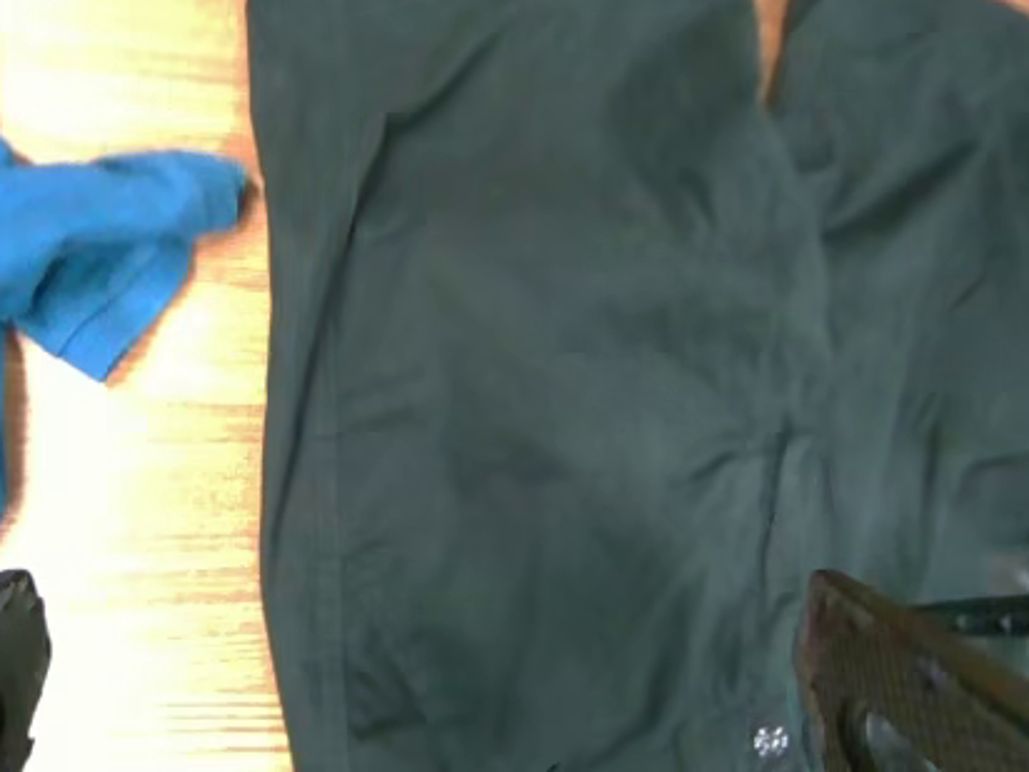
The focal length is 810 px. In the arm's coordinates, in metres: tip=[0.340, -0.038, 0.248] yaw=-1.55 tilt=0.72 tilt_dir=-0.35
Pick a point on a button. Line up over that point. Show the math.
Button: at (768, 735)
Spot straight below the gripper: (236, 521)
Offset right in the picture ≈ 0.262 m
Offset up in the picture ≈ -0.104 m
Picture right, in the arm's axes = (cos(yaw), sin(yaw)) = (cos(-1.55), sin(-1.55)) = (0.021, -1.000)
Picture up, in the arm's axes = (-sin(yaw), cos(yaw)) = (1.000, 0.021)
Move = offset right · picture right + offset up · picture up = 0.262 · (0.021, -1.000) + (-0.104) · (1.000, 0.021) = (-0.098, -0.264) m
Target = tip + move = (0.340, -0.038) + (-0.098, -0.264) = (0.242, -0.302) m
Distance to move = √((-0.098)² + (-0.264)²) = 0.282 m
Lined up to begin with (within 0.02 m)? 0.282 ≥ 0.02, so no
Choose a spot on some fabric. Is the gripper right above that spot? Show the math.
Fabric: at (690, 326)
Spot straight below the gripper: (236, 521)
Offset right in the picture ≈ 0.227 m
Offset up in the picture ≈ 0.099 m
Picture right, in the arm's axes = (cos(yaw), sin(yaw)) = (cos(-1.55), sin(-1.55)) = (0.021, -1.000)
Picture up, in the arm's axes = (-sin(yaw), cos(yaw)) = (1.000, 0.021)
Move = offset right · picture right + offset up · picture up = 0.227 · (0.021, -1.000) + 0.099 · (1.000, 0.021) = (0.104, -0.225) m
Target = tip + move = (0.340, -0.038) + (0.104, -0.225) = (0.444, -0.263) m
Distance to move = √(0.104² + (-0.225)²) = 0.248 m
Lined up (within 0.02 m)? 0.248 ≥ 0.02, so no
